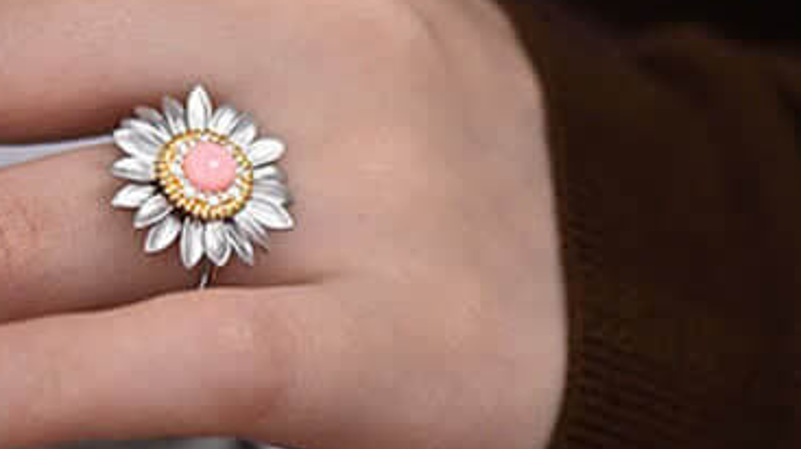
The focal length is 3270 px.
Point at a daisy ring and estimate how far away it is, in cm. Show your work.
Position in the image: (201, 181)
Opposite edges: (125, 116), (267, 238)
Size in pixels = √((267 − 125)² + (238 − 116)²) = 187 px
Real size ≈ 2.1 cm
Depth = focal length × real size ÷ size in pixels = 3270 × 2.1 ÷ 187 = 36.7 cm
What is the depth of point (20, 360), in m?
0.356
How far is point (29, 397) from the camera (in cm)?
35.5
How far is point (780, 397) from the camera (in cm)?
40.2
